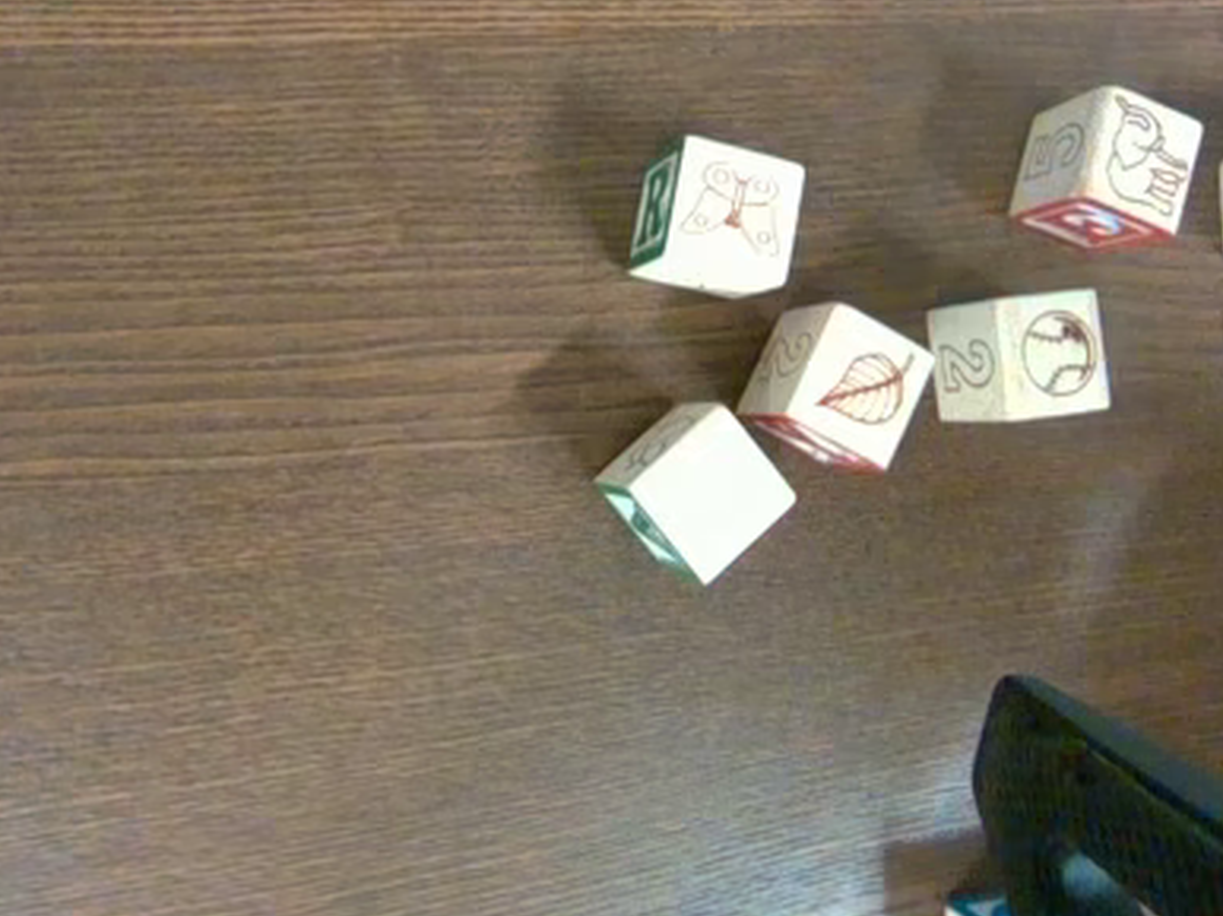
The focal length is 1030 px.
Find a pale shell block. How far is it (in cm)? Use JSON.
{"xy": [841, 375], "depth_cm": 24.2}
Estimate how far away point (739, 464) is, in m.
0.239
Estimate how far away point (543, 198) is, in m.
0.266
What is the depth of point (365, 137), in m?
0.259
